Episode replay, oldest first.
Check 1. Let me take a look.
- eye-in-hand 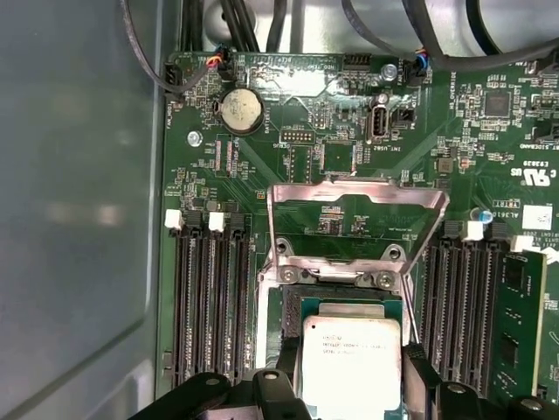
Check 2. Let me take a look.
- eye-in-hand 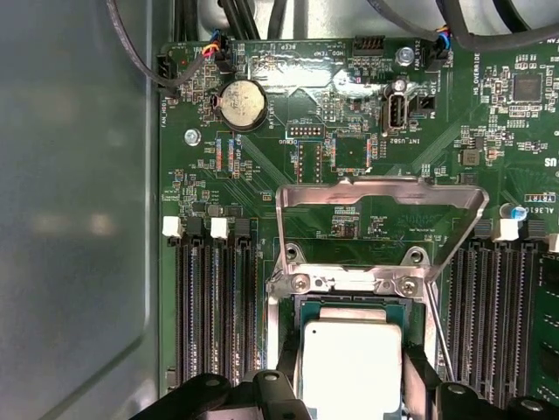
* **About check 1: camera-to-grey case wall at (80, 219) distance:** 12 centimetres
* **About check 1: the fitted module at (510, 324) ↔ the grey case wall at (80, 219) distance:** 18 centimetres
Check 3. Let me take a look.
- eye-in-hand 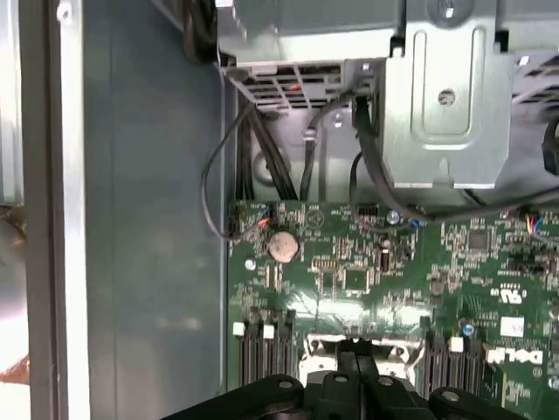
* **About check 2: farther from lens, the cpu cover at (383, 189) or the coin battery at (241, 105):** The coin battery
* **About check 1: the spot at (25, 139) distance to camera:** 9 centimetres
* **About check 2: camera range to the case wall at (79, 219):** 11 centimetres
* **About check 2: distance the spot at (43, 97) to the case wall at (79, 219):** 4 centimetres
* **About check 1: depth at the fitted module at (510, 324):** 15 centimetres
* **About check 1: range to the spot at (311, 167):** 17 centimetres
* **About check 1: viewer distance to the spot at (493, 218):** 17 centimetres
